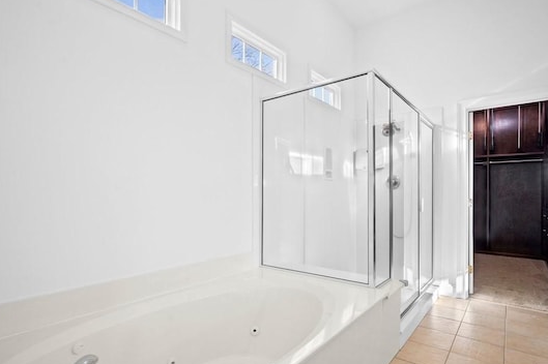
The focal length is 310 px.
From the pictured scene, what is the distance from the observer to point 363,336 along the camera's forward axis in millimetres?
1562

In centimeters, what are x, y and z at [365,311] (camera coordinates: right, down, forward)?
(48, 68, 156)

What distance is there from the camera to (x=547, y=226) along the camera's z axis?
169 inches

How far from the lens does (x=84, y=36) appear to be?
4.94ft

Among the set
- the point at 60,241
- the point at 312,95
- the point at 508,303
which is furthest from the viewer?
the point at 508,303

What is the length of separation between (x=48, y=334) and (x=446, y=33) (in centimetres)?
422

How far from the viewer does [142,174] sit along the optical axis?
1.71 m

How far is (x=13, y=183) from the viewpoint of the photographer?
1.29 metres

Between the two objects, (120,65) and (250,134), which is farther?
(250,134)

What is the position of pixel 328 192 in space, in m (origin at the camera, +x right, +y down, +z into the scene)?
(0.42, 0.09, 2.31)

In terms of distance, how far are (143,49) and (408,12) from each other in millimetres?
3253

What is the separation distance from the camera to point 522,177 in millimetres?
4950

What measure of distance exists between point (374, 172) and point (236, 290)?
1173 mm

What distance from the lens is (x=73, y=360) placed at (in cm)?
122

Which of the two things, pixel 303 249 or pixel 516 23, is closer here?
pixel 303 249

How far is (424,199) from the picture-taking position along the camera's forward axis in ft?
10.1

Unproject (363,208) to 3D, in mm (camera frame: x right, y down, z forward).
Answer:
(610, 183, 2067)

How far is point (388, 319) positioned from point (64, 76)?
2.22 metres

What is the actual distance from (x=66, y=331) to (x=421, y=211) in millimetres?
2916

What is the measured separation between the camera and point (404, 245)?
2479mm

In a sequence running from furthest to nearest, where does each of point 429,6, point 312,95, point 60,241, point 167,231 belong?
1. point 429,6
2. point 312,95
3. point 167,231
4. point 60,241

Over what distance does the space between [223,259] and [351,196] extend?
100 centimetres

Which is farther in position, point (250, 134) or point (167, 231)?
point (250, 134)
